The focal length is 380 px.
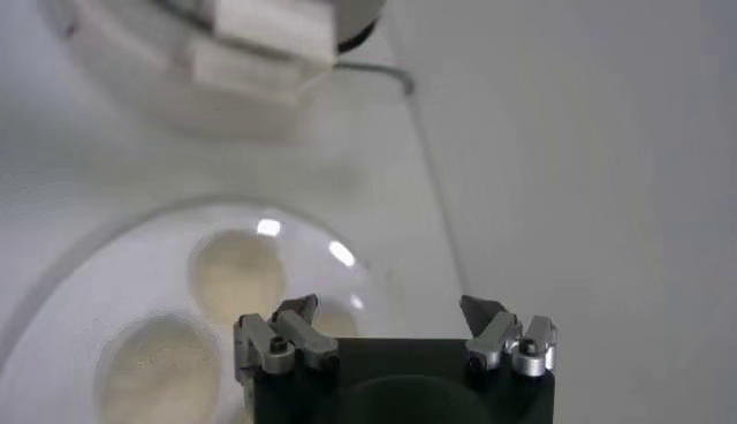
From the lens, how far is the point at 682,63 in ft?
1.130

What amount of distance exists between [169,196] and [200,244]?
0.160 ft

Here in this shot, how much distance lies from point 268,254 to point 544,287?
0.342 metres

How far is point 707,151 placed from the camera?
1.071 ft

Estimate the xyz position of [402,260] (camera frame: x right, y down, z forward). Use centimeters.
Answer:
(3.3, 5.3, 42.4)

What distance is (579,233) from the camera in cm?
43.5

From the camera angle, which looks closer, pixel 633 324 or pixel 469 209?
pixel 633 324

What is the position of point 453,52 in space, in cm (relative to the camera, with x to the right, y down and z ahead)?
(11.6, -23.2, 54.3)

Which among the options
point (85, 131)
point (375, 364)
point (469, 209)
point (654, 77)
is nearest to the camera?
point (375, 364)

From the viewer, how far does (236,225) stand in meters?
0.344

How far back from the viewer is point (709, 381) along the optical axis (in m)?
0.327

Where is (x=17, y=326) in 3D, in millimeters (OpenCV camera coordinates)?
(-252, 80, 266)

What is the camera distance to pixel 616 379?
1.297 feet

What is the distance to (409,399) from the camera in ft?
0.413

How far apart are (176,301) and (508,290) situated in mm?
387

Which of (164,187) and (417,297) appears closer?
(164,187)

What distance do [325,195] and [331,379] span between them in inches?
10.65

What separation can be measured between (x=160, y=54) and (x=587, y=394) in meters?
0.572

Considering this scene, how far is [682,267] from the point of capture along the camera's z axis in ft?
1.131

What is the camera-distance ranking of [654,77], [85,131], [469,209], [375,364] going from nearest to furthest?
[375,364], [85,131], [654,77], [469,209]

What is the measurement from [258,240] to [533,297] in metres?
0.355

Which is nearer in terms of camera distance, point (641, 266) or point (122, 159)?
point (122, 159)

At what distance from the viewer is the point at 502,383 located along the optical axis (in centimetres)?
14.2
